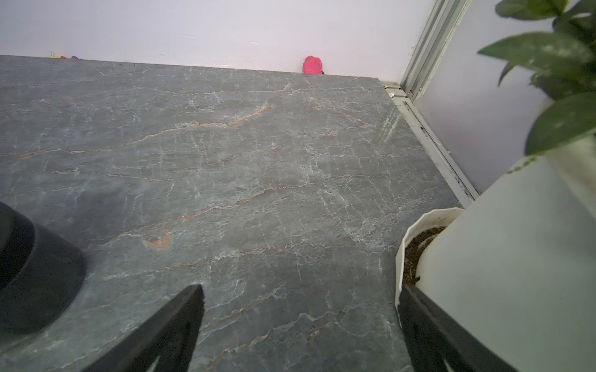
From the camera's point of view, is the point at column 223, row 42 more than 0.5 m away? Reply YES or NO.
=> NO
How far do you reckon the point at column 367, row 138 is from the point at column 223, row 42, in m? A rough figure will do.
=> 0.28
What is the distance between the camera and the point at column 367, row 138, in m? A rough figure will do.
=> 0.29
